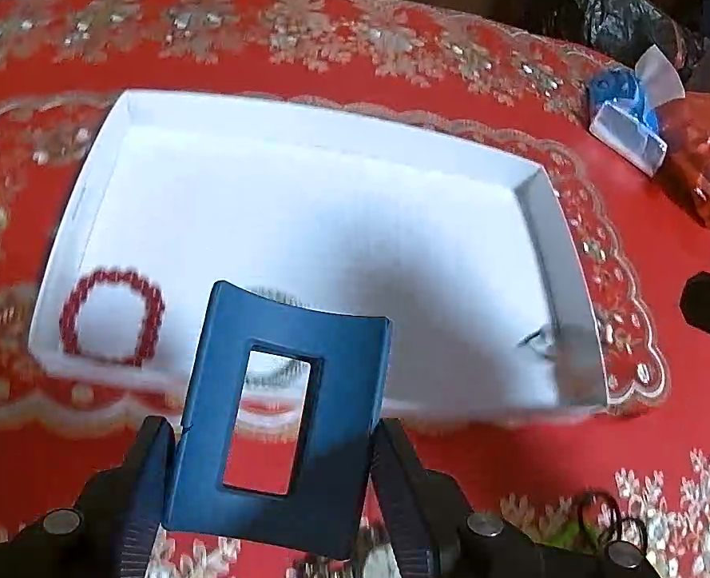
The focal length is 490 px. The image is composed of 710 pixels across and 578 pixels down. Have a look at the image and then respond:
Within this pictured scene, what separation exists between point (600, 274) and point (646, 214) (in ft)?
0.501

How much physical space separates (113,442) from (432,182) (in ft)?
0.965

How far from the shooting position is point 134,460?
9.2 cm

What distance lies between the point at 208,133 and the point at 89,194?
0.361ft

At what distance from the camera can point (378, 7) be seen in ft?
1.794

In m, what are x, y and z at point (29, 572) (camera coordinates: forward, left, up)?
(0.055, 0.049, -0.044)

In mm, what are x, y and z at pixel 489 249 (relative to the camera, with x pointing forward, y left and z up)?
(362, -102, 30)

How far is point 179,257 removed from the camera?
0.285 meters

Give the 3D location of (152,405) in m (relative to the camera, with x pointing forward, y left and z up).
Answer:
(0.238, 0.106, -0.062)

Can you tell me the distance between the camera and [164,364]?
24.7 cm

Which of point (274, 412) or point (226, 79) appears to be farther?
point (226, 79)

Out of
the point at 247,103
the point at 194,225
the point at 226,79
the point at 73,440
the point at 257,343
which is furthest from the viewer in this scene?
the point at 226,79

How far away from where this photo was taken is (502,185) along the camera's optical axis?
0.406m

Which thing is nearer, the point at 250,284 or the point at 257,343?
the point at 257,343

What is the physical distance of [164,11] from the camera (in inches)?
17.28

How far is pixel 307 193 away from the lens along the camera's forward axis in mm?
341

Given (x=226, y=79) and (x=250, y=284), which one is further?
(x=226, y=79)

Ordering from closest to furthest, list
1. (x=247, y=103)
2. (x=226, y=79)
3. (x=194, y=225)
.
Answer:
(x=194, y=225) → (x=247, y=103) → (x=226, y=79)

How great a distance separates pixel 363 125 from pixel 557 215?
16.5 centimetres

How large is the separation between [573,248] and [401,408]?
0.189m

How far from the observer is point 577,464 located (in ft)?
0.960

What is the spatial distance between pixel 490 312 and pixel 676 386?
8.06 inches

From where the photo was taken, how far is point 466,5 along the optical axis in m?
0.917
